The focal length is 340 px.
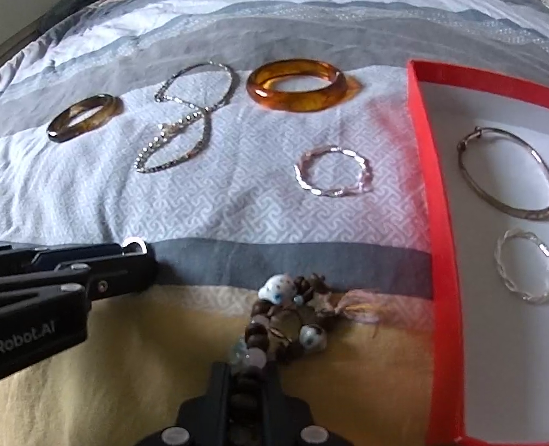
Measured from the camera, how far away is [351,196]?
16.5 cm

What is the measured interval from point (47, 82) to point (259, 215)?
1.791 ft

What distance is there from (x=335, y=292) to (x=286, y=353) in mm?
32

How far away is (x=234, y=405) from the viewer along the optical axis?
0.096 m

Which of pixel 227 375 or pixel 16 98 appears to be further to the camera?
pixel 16 98

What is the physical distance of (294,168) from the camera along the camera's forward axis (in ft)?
0.611

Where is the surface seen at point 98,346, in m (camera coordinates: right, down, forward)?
(-0.079, 0.053, 0.128)

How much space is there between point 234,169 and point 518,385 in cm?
17.8

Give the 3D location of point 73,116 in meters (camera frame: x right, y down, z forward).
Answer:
(-0.204, -0.122, 0.296)

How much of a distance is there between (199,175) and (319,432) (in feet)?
0.498

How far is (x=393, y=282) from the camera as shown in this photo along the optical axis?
0.434ft

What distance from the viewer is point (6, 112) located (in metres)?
0.421

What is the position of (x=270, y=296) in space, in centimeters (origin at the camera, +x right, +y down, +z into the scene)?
(-0.2, 2.8, 12.7)

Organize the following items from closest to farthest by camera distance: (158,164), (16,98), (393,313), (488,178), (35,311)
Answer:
1. (35,311)
2. (393,313)
3. (488,178)
4. (158,164)
5. (16,98)

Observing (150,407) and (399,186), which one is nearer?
(150,407)

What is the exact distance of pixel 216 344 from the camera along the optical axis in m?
0.123

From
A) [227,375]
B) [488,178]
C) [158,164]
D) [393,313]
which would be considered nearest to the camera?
[227,375]

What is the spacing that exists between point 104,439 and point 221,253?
9.7 centimetres

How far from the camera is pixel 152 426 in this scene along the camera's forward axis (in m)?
0.102

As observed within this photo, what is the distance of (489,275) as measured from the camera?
129mm

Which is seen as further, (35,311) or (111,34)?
(111,34)

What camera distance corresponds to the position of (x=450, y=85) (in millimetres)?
184

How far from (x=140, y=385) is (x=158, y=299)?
0.040 meters
